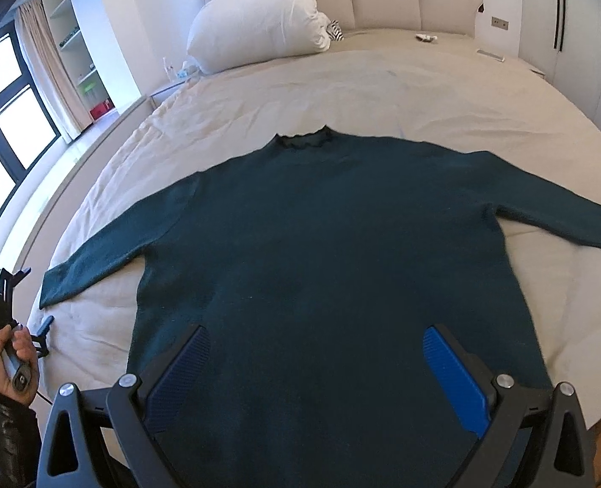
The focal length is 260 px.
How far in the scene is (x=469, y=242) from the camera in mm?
244

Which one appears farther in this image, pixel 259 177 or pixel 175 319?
pixel 259 177

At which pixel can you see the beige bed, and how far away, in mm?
(378,83), 621 mm

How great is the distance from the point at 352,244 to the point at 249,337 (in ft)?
0.482

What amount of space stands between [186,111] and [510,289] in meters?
0.967

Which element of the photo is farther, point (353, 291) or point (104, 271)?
point (104, 271)

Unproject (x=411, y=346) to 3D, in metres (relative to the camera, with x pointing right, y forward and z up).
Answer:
(0.096, 0.201, -0.091)

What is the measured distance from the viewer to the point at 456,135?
41.3 centimetres

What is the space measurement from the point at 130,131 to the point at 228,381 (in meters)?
1.997

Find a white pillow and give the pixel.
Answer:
(260, 20)

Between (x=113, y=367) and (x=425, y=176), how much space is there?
0.507 m

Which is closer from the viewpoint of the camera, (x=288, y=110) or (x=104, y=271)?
(x=104, y=271)

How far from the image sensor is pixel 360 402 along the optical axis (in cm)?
18.3

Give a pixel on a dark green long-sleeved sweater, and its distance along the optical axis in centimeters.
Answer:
(335, 252), 27.8 centimeters

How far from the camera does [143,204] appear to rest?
424 millimetres

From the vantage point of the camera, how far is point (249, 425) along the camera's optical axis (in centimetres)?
18.9

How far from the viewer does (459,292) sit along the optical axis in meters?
0.216

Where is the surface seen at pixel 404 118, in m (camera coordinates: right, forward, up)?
(0.220, 0.477, 0.270)

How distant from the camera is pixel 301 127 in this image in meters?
0.512

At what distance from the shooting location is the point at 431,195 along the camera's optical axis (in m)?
0.299
